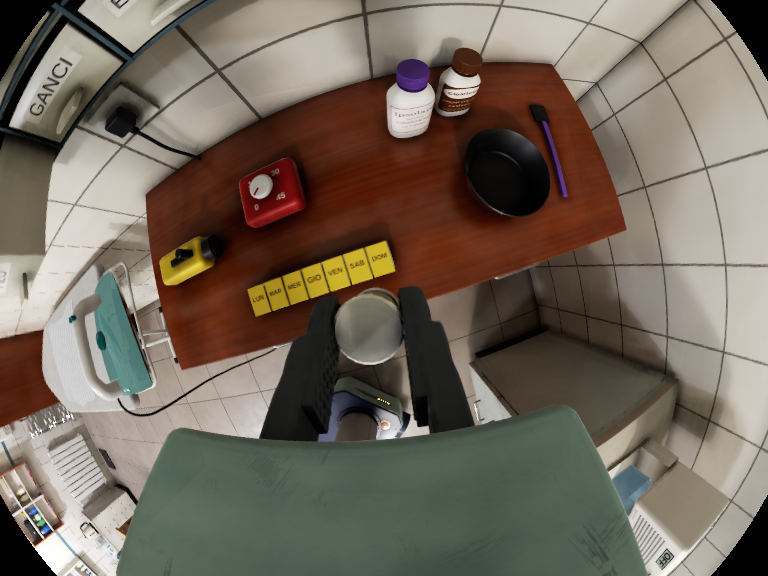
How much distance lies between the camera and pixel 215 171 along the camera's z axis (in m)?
0.356

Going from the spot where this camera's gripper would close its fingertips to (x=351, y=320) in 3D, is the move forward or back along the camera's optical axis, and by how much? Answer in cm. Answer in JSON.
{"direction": "back", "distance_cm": 3.5}

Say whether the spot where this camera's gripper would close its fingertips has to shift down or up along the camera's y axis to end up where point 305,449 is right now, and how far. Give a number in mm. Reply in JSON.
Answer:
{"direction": "down", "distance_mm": 27}

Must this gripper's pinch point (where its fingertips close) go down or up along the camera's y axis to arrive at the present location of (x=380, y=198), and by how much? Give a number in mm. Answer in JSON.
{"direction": "up", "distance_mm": 125}

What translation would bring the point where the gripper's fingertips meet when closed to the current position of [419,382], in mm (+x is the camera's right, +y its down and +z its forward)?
(16, 25, -67)

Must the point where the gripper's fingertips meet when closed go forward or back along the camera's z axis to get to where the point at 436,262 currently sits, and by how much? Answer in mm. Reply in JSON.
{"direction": "forward", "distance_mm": 219}

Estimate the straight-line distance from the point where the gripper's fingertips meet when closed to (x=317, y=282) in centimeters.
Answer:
21.8

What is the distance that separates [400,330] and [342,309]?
0.077 feet

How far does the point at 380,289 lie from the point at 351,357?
0.048m

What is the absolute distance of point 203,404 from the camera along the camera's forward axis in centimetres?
130.1

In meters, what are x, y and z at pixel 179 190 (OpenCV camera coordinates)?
(-0.379, -0.180, 0.360)

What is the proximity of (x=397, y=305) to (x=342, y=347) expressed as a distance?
0.154 ft

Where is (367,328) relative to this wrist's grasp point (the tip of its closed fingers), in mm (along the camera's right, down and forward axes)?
(0, 15, -35)

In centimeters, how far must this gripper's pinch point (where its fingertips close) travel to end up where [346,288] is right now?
22.9

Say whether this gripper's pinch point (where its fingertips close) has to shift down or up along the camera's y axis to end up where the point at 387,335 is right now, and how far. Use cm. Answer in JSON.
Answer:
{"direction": "down", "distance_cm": 1.8}

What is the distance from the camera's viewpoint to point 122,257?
53.9 cm

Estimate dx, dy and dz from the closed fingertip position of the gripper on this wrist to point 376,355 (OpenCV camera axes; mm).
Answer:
(4, 26, -35)

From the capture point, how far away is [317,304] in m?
0.111

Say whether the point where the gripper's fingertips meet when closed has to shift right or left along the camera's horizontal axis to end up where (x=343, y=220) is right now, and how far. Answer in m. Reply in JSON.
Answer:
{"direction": "left", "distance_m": 0.050}

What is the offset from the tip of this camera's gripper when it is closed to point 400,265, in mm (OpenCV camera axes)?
(29, -31, 221)
